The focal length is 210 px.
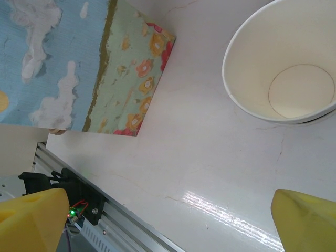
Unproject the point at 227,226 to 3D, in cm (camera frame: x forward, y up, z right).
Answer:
(29.2, -14.3, 8.6)

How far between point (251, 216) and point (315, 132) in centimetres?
13.3

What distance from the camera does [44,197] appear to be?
0.267ft

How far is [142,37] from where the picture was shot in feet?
1.066

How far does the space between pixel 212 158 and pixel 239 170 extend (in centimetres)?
4.5

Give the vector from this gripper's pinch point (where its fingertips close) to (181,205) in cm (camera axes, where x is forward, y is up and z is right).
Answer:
(24.8, -9.8, 2.4)

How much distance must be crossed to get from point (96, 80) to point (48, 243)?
25.0 centimetres

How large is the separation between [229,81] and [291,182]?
0.559ft

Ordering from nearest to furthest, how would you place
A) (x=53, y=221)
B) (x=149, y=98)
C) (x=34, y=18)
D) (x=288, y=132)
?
1. (x=53, y=221)
2. (x=34, y=18)
3. (x=288, y=132)
4. (x=149, y=98)

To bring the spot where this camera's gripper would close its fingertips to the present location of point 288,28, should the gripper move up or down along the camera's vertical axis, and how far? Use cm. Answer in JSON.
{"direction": "up", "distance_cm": 11.1}

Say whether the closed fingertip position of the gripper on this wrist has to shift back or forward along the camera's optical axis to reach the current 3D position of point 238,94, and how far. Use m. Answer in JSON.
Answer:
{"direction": "forward", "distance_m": 0.076}

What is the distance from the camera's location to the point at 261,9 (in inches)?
5.88

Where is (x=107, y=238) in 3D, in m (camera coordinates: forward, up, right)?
(0.445, -0.244, -0.130)

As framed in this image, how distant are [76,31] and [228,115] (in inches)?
9.29

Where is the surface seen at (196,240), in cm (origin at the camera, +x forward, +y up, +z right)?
(31.9, -17.8, 4.6)

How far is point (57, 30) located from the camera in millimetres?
242

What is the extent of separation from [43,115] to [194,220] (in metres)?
0.268

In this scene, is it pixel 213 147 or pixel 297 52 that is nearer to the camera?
pixel 297 52

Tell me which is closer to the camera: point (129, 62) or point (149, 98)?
point (129, 62)

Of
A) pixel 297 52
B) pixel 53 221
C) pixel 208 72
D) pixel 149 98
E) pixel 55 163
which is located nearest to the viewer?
pixel 53 221

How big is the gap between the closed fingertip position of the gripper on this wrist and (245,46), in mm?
140

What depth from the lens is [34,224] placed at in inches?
2.87

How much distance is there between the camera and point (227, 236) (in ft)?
0.953

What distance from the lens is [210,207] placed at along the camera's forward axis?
0.311 metres

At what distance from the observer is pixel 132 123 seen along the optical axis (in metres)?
0.396

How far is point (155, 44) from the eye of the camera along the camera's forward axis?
13.84 inches

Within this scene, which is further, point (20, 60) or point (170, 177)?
point (170, 177)
